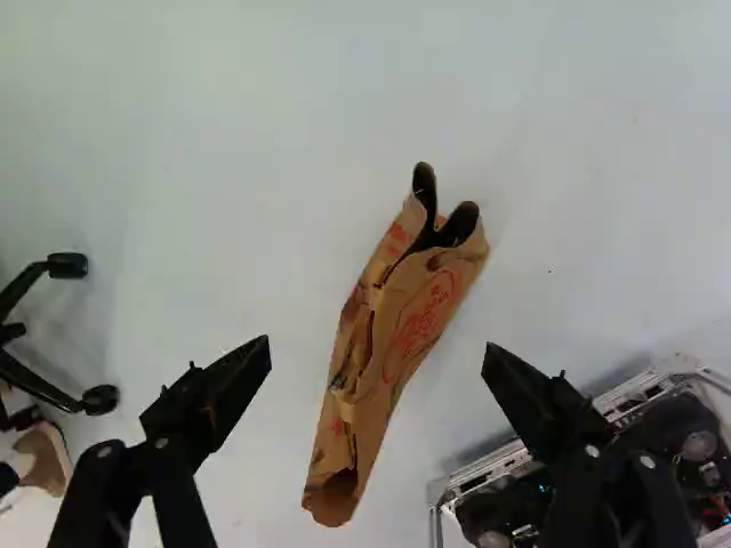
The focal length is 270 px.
Looking through the camera, point <628, 399> is about 46cm away.
Seen from the camera, point <468, 410> lies at a depth of 60cm.
Behind point <516, 259>, at a greater camera distance, sits point <165, 328>, by 17cm.
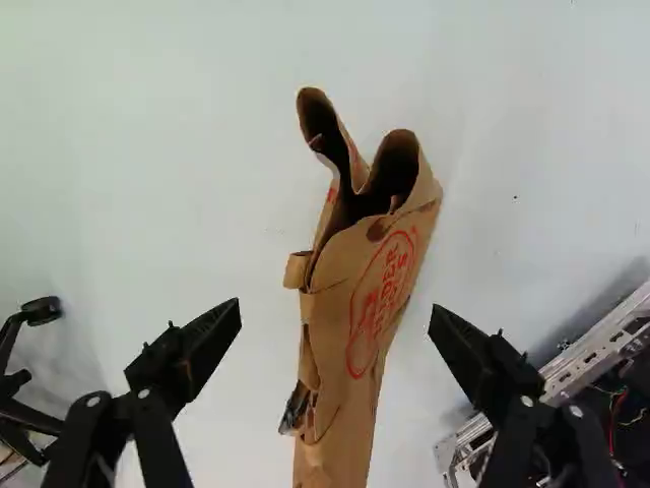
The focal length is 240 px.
Looking through the camera, point <289, 355> is about 56cm away.
Seen from the camera, point <103, 430> lies at a depth of 9cm.
Behind point <514, 388>, at a greater camera distance, sits point <323, 64>, by 28cm.
